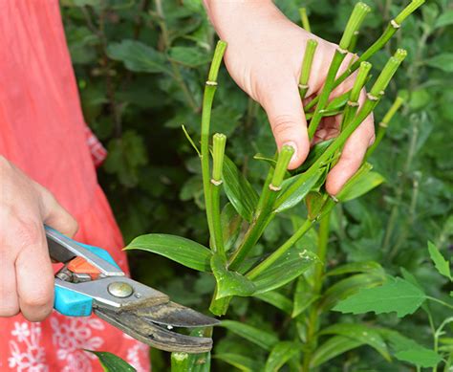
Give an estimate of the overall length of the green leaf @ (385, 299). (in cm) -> ~6.9 centimetres
